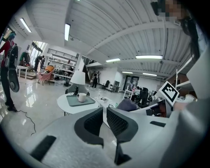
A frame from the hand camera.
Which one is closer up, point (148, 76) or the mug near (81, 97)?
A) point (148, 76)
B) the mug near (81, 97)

B) the mug near (81, 97)

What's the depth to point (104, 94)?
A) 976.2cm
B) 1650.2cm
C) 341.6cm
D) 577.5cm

C) 341.6cm

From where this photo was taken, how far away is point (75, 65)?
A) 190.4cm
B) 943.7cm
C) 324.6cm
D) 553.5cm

C) 324.6cm

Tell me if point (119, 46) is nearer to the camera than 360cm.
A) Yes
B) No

A) Yes

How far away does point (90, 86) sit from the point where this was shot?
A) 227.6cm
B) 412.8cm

B) 412.8cm

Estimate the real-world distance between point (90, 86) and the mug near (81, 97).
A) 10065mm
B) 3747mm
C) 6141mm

B) 3747mm

